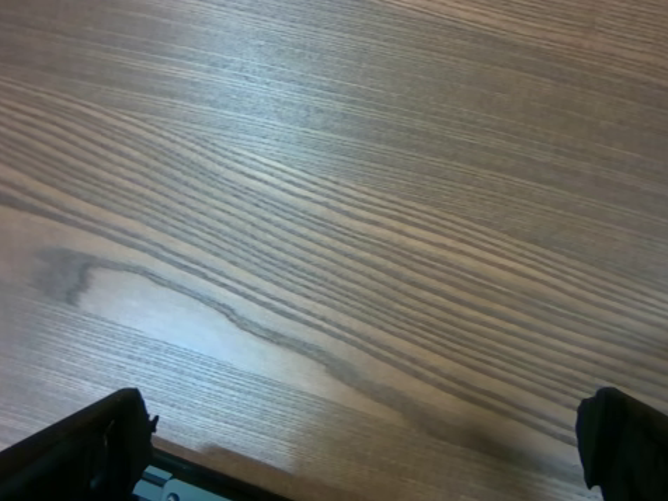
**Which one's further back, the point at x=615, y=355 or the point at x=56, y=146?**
the point at x=56, y=146

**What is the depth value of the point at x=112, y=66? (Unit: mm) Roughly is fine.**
341 millimetres

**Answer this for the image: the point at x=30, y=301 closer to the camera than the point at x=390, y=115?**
no

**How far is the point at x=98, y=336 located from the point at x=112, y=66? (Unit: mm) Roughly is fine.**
199 millimetres

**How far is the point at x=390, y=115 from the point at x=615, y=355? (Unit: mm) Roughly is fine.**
217 millimetres

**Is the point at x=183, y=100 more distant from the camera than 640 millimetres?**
no

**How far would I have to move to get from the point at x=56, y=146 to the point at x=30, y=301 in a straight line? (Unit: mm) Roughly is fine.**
120 millimetres

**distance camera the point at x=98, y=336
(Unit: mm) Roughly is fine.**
358 millimetres

